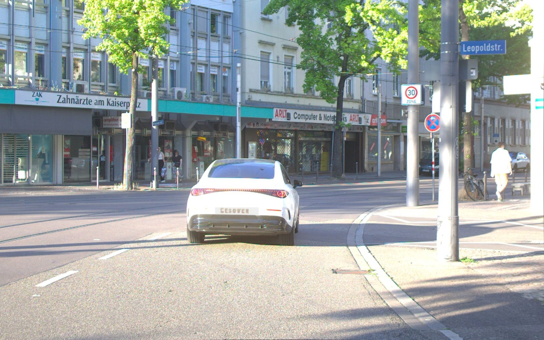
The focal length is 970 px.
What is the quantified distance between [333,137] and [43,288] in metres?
52.8

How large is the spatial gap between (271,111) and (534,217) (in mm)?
29336

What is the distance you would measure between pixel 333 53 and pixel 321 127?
7.59 m

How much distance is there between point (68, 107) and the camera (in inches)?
1582

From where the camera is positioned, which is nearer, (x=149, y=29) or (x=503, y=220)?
(x=503, y=220)

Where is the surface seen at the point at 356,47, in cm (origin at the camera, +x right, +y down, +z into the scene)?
(475, -650, 5327)

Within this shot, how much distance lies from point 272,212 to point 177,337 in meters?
7.17

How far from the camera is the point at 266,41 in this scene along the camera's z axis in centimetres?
5639

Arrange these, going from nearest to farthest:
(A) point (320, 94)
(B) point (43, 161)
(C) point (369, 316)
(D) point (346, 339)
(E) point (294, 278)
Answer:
1. (D) point (346, 339)
2. (C) point (369, 316)
3. (E) point (294, 278)
4. (B) point (43, 161)
5. (A) point (320, 94)

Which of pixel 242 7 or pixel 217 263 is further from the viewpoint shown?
pixel 242 7

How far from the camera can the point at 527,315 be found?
9.44 m

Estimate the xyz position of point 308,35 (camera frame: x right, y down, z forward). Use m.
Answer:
(2.38, -8.07, 60.29)

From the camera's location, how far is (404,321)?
9241 mm

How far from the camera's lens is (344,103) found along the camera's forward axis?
210ft

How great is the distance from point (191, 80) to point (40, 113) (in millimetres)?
13172

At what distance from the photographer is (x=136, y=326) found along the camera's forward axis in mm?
8678

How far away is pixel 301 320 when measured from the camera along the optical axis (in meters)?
9.11

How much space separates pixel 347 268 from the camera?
1366 cm

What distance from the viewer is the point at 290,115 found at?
55.1m

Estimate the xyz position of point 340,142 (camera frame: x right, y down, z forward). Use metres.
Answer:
(4.63, -1.54, 63.92)

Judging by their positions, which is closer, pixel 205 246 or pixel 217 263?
pixel 217 263

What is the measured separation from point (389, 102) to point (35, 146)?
26116 mm

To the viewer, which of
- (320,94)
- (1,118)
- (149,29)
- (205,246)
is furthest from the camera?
(320,94)
